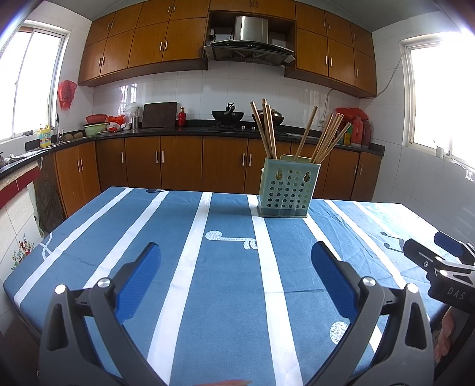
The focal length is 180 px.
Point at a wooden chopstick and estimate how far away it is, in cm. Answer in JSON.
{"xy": [256, 115], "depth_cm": 32.8}
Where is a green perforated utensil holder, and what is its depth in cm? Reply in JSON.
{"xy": [287, 181], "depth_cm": 39.7}
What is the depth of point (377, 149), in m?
1.601
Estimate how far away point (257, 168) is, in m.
1.555
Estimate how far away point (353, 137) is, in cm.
169.4
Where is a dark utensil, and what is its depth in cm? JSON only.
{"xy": [278, 118], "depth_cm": 159.2}
